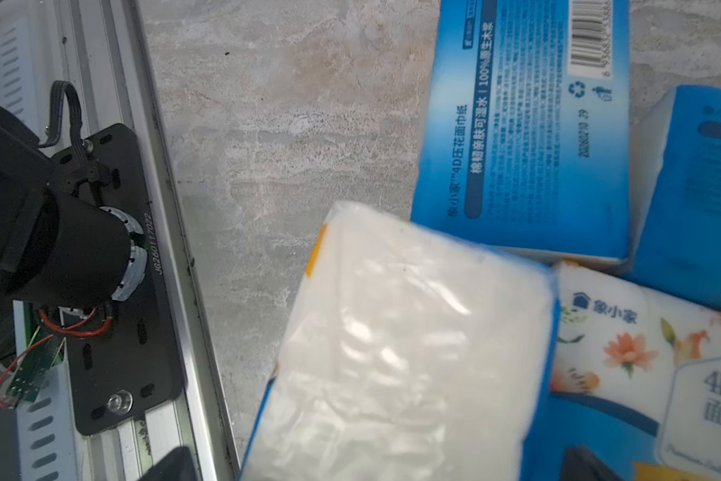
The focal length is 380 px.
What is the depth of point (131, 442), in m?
0.24
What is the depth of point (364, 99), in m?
0.27
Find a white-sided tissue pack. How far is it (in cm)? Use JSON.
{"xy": [385, 477], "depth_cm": 8.8}
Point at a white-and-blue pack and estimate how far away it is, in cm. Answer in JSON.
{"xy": [521, 167], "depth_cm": 16.9}
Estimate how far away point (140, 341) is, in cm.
24.5
